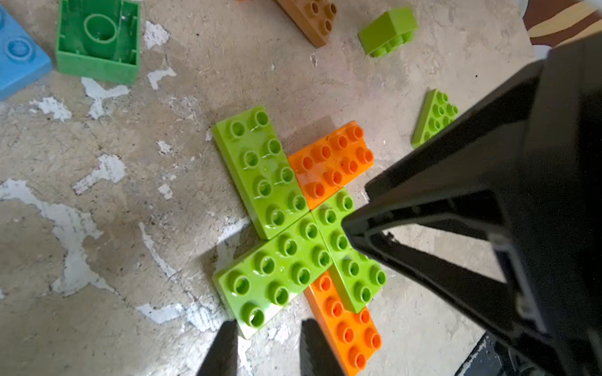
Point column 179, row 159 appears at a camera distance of 6.3in.
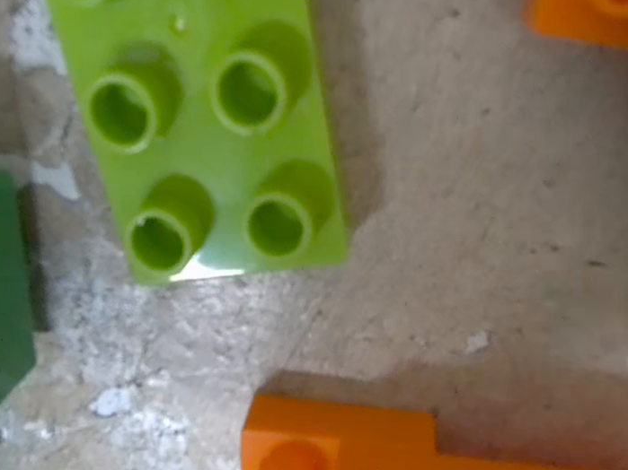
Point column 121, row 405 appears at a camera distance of 4.4in.
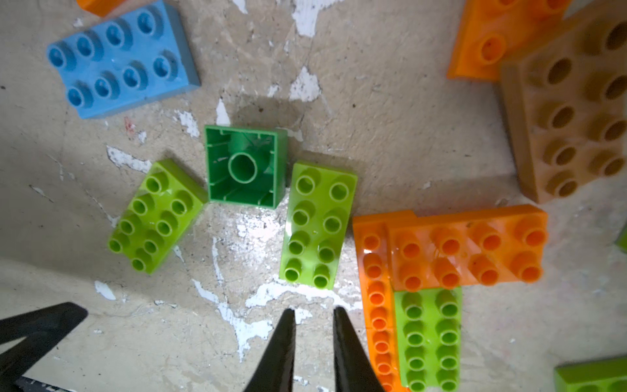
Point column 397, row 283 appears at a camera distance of 4.2in.
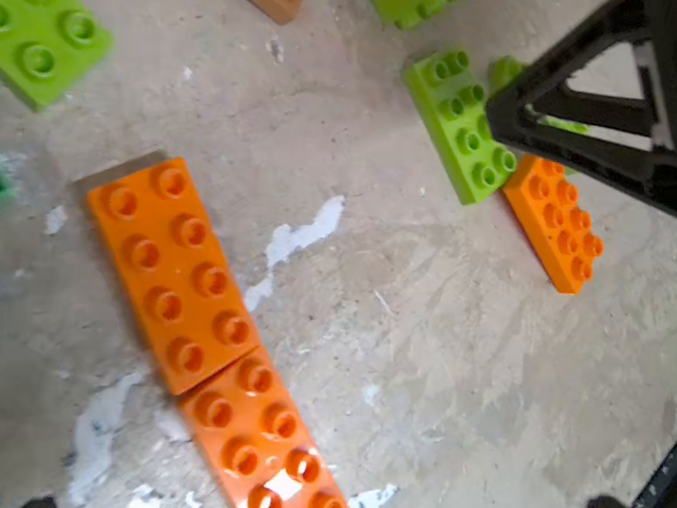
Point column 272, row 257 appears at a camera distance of 8.2in.
